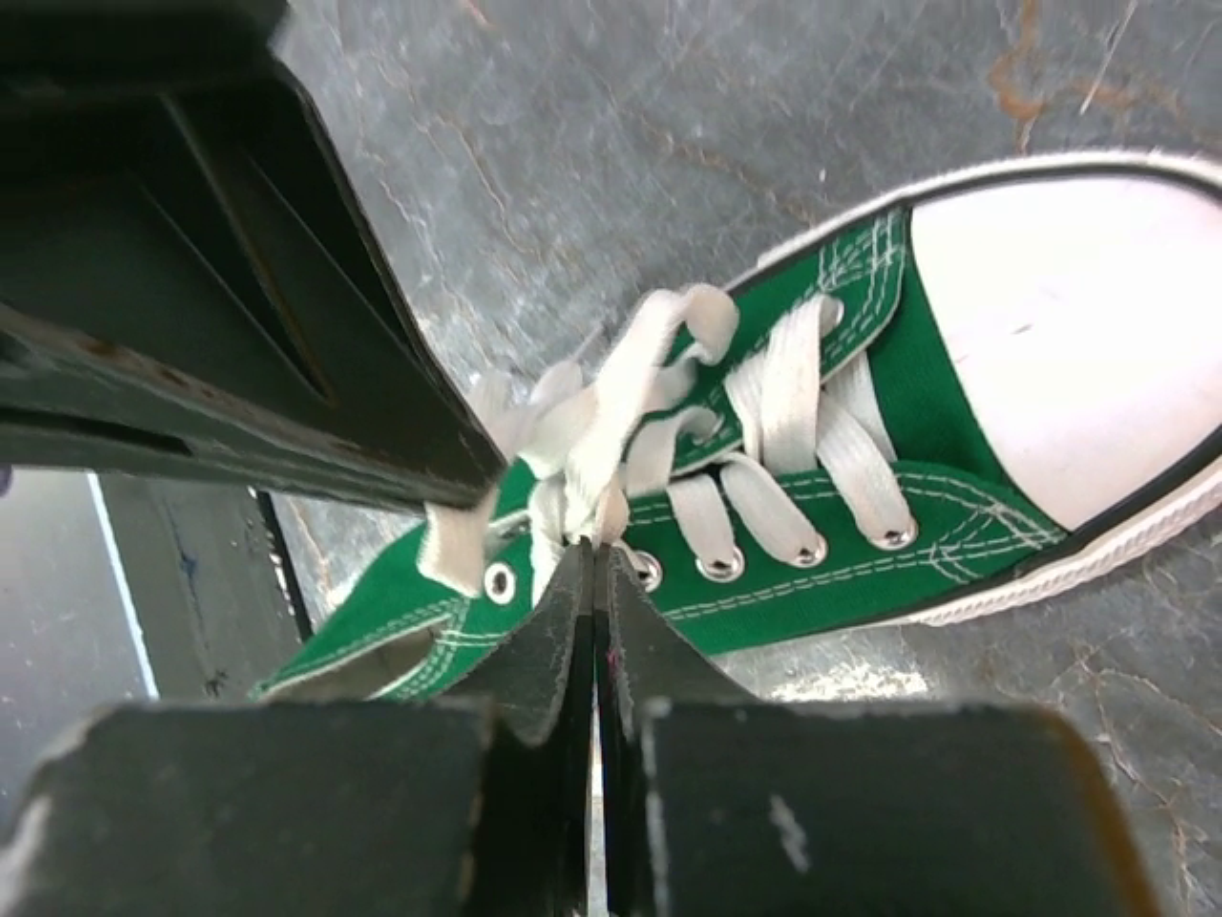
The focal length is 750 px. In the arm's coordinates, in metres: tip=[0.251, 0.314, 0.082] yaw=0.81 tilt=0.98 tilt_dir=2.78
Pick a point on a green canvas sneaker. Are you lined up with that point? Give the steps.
Green canvas sneaker: at (948, 409)
Spot straight below the gripper: (726, 534)
Error right in the picture ≈ 0.062 m
Error up in the picture ≈ 0.030 m
Picture right, in the arm's axes = (cos(yaw), sin(yaw)) = (cos(0.81), sin(0.81)) = (0.689, 0.724)
Picture up, in the arm's axes = (-sin(yaw), cos(yaw)) = (-0.724, 0.689)
Move = error right × picture right + error up × picture up = 0.062 × (0.689, 0.724) + 0.030 × (-0.724, 0.689) = (0.021, 0.066) m
Goal = tip + move = (0.251, 0.314) + (0.021, 0.066) = (0.272, 0.380) m
Distance to move = √(0.021² + 0.066²) = 0.069 m
Lined up (within 0.02 m)? 0.069 ≥ 0.02, so no
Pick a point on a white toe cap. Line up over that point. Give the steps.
White toe cap: at (1075, 287)
Spot straight below the gripper: (726, 534)
Error right in the picture ≈ 0.083 m
Error up in the picture ≈ 0.050 m
Picture right, in the arm's axes = (cos(yaw), sin(yaw)) = (cos(0.81), sin(0.81)) = (0.689, 0.724)
Picture up, in the arm's axes = (-sin(yaw), cos(yaw)) = (-0.724, 0.689)
Move = error right × picture right + error up × picture up = 0.083 × (0.689, 0.724) + 0.050 × (-0.724, 0.689) = (0.021, 0.095) m
Goal = tip + move = (0.251, 0.314) + (0.021, 0.095) = (0.272, 0.409) m
Distance to move = √(0.021² + 0.095²) = 0.097 m
Lined up already (within 0.02 m)? 0.097 ≥ 0.02, so no
